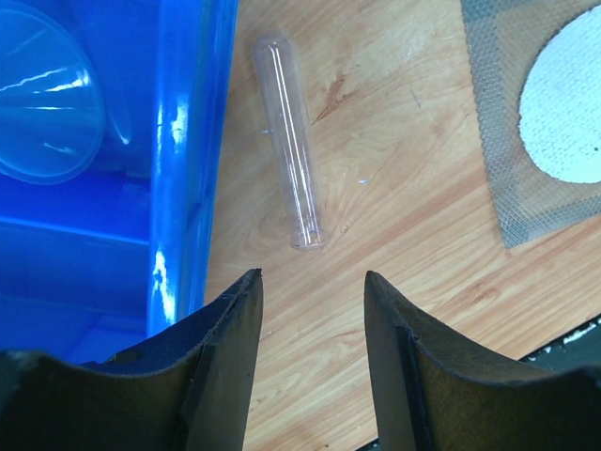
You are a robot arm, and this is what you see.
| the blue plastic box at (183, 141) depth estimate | 113 mm |
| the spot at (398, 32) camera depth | 179 mm |
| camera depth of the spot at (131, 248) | 217 mm |
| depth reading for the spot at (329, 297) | 234 mm |
